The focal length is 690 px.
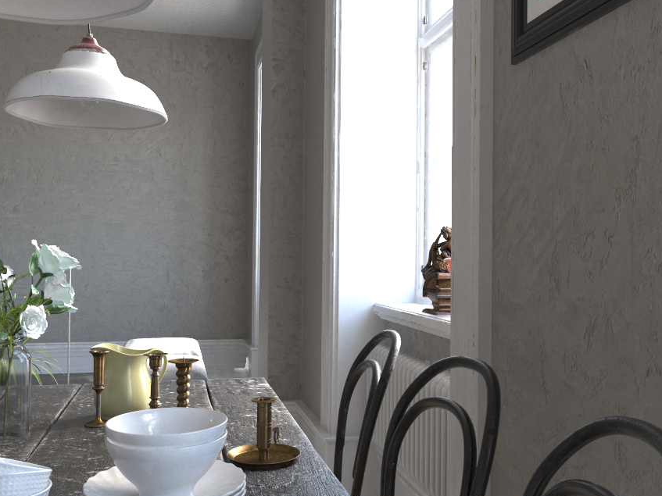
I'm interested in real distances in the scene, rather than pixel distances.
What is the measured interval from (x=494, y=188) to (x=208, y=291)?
5.56 meters

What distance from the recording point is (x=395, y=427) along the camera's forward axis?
1.51 meters

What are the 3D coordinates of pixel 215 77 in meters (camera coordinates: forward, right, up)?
(6.93, -1.15, 1.70)

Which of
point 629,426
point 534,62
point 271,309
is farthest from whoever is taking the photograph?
point 271,309

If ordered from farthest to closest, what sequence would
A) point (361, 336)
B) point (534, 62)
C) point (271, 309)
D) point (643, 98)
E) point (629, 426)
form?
1. point (271, 309)
2. point (361, 336)
3. point (534, 62)
4. point (643, 98)
5. point (629, 426)

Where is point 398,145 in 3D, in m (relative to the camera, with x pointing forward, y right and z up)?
(3.19, 0.31, 0.47)

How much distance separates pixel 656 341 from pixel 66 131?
6452 mm

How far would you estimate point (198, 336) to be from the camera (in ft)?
22.5

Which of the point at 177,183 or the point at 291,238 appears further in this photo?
the point at 177,183

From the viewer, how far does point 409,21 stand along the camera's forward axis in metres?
3.21

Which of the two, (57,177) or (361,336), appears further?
(57,177)

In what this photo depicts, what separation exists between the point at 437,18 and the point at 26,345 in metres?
5.08

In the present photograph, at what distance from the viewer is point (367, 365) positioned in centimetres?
188

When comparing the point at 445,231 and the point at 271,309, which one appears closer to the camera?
the point at 445,231

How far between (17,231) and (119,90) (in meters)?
5.49

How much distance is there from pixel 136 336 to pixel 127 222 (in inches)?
43.4

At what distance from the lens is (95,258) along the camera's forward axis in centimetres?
667

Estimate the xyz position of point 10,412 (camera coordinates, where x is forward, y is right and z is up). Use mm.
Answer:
(1381, -627, -323)

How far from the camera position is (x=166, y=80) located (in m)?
6.83

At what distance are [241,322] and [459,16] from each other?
553 cm

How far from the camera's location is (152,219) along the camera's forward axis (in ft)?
22.3

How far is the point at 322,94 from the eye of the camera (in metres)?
3.55

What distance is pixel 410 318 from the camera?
104 inches
